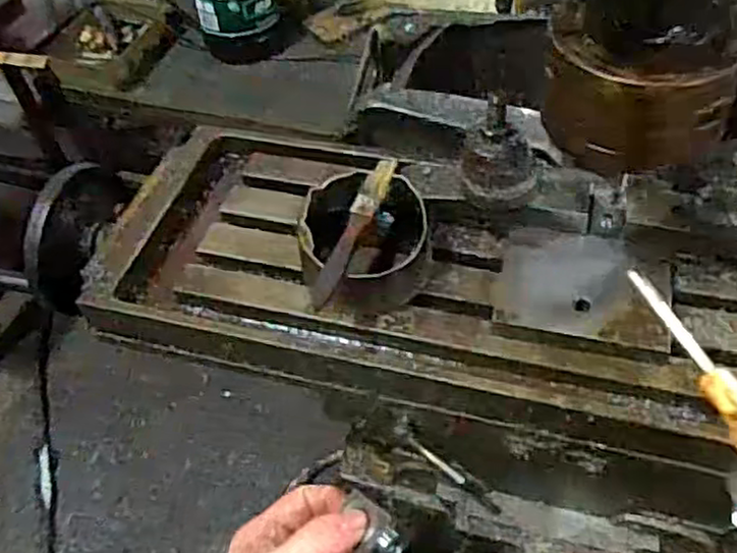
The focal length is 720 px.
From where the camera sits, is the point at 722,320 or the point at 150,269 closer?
the point at 722,320

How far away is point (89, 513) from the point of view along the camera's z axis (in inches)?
57.04

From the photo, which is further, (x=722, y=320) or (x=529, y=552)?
(x=529, y=552)

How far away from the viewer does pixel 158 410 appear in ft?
5.262

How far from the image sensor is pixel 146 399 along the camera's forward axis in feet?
5.330

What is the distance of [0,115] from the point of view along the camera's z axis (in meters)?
2.498

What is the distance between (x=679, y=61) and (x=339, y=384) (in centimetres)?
34.6

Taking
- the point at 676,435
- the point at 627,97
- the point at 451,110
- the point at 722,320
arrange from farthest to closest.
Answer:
1. the point at 451,110
2. the point at 722,320
3. the point at 676,435
4. the point at 627,97

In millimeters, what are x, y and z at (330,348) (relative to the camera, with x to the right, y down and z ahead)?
(-30, 56, 570)

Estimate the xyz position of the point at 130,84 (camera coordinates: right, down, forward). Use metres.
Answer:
(-0.532, -0.432, 1.620)

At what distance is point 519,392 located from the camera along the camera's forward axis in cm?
53.8

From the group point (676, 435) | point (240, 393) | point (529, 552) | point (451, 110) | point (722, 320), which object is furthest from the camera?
point (240, 393)

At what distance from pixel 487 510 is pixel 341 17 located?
49.45 inches

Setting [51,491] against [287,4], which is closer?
[51,491]

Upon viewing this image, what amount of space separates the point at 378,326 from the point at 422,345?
39 millimetres

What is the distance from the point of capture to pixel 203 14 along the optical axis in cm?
148.5

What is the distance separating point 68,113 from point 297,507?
1564 mm

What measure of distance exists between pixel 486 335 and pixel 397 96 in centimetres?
28.9

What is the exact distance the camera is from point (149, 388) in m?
1.627

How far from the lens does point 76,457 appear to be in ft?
4.982

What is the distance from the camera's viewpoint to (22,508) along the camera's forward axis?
1475 mm

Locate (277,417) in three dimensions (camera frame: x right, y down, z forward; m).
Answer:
(-0.197, 0.304, 1.593)

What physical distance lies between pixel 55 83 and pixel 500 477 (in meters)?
1.427
